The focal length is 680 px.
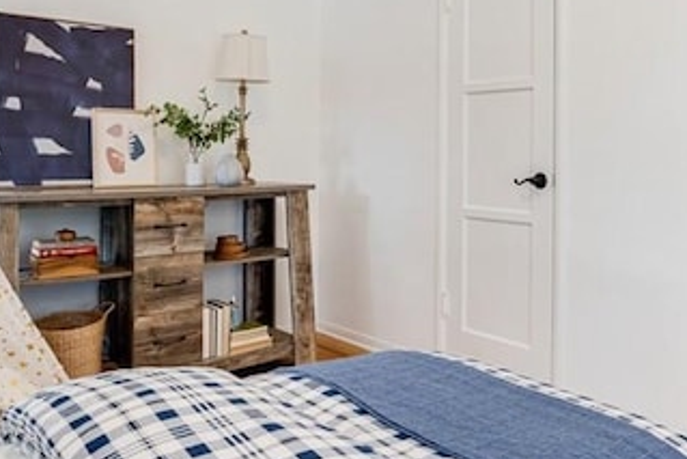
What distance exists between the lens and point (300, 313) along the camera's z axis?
11.1 ft

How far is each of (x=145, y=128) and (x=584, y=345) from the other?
225 centimetres

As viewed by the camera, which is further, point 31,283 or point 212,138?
point 212,138

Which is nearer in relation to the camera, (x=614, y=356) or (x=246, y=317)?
(x=614, y=356)

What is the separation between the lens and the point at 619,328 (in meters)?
2.63

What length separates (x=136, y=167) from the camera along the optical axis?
10.9 ft

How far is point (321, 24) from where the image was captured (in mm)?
4010

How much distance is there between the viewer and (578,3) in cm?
264

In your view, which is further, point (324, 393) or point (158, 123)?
point (158, 123)

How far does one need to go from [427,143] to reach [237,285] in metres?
1.31

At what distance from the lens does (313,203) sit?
4174 mm

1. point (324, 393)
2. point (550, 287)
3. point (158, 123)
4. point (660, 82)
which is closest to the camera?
point (324, 393)

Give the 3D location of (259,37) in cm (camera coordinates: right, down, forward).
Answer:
(-44, -103, 357)

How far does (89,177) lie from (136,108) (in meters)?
0.42

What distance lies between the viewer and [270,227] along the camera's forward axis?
3.75 meters

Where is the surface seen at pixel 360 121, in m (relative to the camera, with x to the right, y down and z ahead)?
(0.10, -0.62, 3.81)

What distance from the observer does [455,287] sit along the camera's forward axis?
11.0 feet

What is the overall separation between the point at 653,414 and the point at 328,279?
81.8 inches

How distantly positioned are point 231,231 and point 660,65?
2320 mm

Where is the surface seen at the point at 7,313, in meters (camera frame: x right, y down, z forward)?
(-1.03, 0.25, 2.24)

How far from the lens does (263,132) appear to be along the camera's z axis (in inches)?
154

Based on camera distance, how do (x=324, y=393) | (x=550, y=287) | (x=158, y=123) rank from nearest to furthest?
(x=324, y=393) → (x=550, y=287) → (x=158, y=123)

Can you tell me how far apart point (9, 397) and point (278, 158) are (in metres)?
2.15
